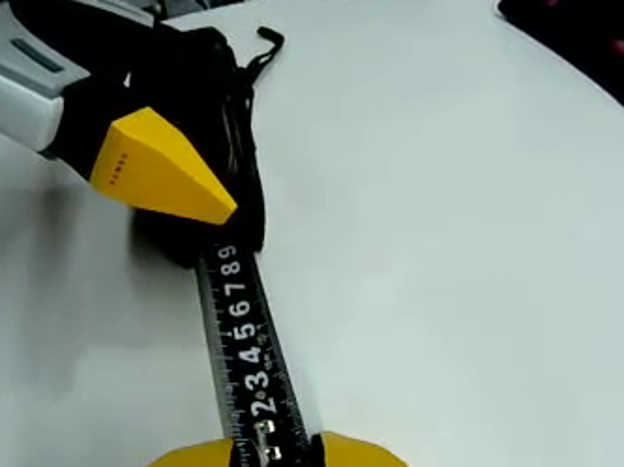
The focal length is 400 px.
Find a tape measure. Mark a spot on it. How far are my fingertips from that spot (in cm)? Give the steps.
Where the fingertips would meet: at (288, 422), depth ≈ 12.5 cm
Tape measure: at (257, 400), depth ≈ 11.3 cm
Forward = object depth - fingertip depth = 11.3 - 12.5 = -1.2 cm
Right of the fingertips ≈ -1.0 cm
Down from the fingertips ≈ -1.4 cm
Total distance = sqrt(forward^2 + right^2 + down^2) = sqrt((-1.2)^2 + (-1.0)^2 + (-1.4)^2) = 2.1 cm
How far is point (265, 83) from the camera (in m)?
0.294
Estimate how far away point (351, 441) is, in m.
0.097
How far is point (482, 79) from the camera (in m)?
0.277
